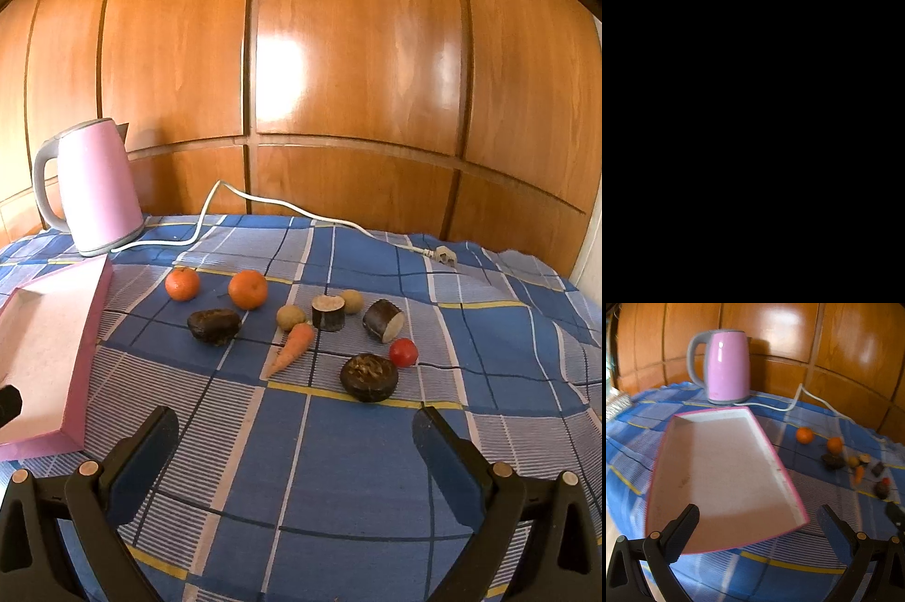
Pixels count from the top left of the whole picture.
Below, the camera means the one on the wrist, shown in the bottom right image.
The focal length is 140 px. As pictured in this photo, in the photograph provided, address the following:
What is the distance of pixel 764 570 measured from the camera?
11.7 centimetres

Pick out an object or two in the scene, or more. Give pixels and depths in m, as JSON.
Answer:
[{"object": "pink tray", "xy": [724, 469], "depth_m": 0.221}]

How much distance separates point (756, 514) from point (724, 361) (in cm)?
38.2

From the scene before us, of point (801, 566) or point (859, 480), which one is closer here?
point (801, 566)

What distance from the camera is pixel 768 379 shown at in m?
0.511

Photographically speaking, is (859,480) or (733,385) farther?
(733,385)

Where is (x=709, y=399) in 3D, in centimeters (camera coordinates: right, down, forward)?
(-14.4, -17.0, 41.2)

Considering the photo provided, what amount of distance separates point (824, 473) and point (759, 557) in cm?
18.8

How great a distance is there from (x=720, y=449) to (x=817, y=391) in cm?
44.6

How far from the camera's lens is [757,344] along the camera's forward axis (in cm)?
43.1

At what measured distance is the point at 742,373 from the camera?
0.372 meters

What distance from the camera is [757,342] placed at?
426 millimetres

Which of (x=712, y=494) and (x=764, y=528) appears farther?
(x=712, y=494)

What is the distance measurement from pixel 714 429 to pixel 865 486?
0.353m

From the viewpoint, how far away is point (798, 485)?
0.701ft

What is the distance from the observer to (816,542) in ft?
0.464

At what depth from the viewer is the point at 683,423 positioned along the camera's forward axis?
1.018ft

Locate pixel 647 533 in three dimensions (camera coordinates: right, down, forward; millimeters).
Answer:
(-122, 88, 104)
